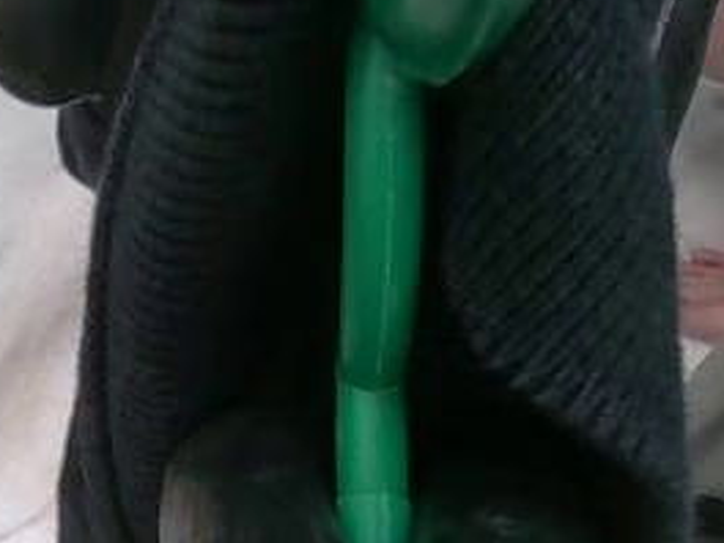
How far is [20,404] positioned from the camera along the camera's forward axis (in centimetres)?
86.3

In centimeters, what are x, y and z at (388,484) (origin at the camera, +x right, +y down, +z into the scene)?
(0.2, 1.5, 7.7)

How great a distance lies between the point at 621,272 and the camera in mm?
74

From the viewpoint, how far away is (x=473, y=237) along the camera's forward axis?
0.242 ft

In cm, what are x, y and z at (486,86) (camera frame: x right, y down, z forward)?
(0.7, -1.1, 7.1)

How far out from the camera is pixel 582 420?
0.248 ft

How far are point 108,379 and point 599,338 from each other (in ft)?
0.144

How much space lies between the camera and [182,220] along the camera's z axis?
0.267 feet

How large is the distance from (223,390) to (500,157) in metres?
0.033

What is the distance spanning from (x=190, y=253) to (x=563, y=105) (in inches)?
1.16

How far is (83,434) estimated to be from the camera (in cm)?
10.1

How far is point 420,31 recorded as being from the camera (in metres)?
0.068

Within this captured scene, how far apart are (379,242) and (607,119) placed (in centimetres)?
1.6

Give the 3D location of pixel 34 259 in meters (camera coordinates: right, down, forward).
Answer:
(-0.284, -0.011, 0.930)

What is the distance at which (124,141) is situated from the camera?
8.6 cm

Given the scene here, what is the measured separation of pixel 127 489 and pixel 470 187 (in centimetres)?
4.6

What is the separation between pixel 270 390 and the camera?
9.1 cm
